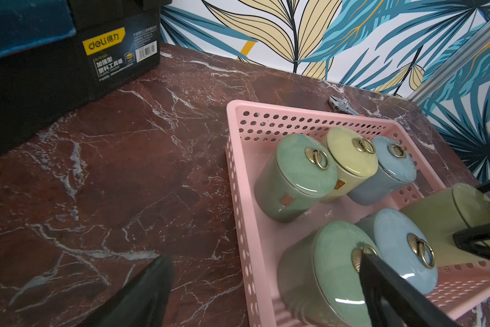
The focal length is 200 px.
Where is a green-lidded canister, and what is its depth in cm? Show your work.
Location: (352, 149)
Edges: (349, 190), (351, 130)
Size in pixels = √((351 − 349)² + (190 − 130)²) = 60 px
Real size ≈ 7.9 cm
Depth = focal length × real size / size in pixels = 200 × 7.9 / 60 = 26.3 cm
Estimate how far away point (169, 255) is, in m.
0.206
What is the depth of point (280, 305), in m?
0.217
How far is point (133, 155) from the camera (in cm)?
25.0
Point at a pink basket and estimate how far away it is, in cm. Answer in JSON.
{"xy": [259, 122], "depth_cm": 28.2}
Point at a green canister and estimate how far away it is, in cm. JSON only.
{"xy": [296, 178], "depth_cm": 20.9}
